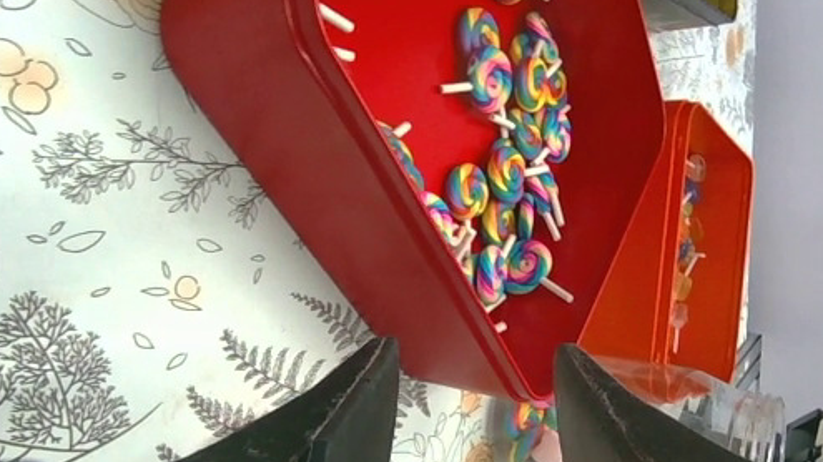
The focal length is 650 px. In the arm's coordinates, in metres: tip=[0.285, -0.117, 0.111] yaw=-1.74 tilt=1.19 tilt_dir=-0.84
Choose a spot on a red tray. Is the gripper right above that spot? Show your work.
Red tray: at (248, 45)
Spot straight below the gripper: (221, 324)
Error right in the image ≈ -0.018 m, ignoring height (the point only appears right of the landing spot because of the viewpoint)
Error up in the image ≈ 0.074 m
Image right, in the arm's axes = (cos(yaw), sin(yaw)) = (cos(-1.74), sin(-1.74)) = (-0.168, -0.986)
Image up, in the arm's axes = (-sin(yaw), cos(yaw)) = (0.986, -0.168)
Move = error right × image right + error up × image up = -0.018 × (-0.168, -0.986) + 0.074 × (0.986, -0.168) = (0.076, 0.005) m
Goal = tip + move = (0.285, -0.117) + (0.076, 0.005) = (0.361, -0.112) m
Length of the move = √(0.076² + 0.005²) = 0.076 m
Lined up (within 0.02 m)? 0.076 ≥ 0.02, so no
